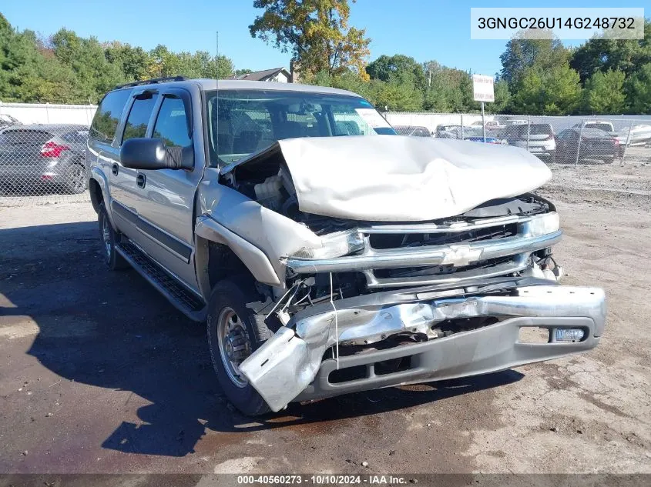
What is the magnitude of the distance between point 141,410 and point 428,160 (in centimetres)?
239

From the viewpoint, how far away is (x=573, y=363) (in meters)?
4.14

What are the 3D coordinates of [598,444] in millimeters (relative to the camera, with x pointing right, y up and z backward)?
(1552, -1141, -3102)

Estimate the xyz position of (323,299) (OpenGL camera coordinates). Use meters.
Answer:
(-0.01, -0.29, -2.87)

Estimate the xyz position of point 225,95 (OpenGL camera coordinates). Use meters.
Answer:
(-0.77, 1.15, -4.21)

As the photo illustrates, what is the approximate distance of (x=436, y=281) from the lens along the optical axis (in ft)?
9.66

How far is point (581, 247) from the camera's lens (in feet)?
25.1

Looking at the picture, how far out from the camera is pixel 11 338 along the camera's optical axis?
473 cm

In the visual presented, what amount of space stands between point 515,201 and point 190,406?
2.47 meters

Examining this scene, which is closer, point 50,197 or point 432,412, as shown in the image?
point 432,412

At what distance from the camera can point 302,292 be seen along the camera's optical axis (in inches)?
114

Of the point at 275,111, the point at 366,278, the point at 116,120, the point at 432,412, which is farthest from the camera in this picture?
the point at 116,120

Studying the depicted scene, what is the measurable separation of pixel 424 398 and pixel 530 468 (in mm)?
859

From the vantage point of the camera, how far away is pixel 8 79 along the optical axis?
1502 inches

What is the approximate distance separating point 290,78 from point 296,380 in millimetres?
41996

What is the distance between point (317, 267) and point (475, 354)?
1025 millimetres

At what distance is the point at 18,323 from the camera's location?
5.05m

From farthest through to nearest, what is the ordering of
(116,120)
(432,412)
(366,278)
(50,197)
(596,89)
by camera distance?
(596,89)
(50,197)
(116,120)
(432,412)
(366,278)

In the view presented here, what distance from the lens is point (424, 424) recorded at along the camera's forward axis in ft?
10.9

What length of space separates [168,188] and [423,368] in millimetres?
2412

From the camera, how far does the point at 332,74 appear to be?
3531 cm

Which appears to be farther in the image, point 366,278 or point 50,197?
point 50,197

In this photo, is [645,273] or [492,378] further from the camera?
[645,273]
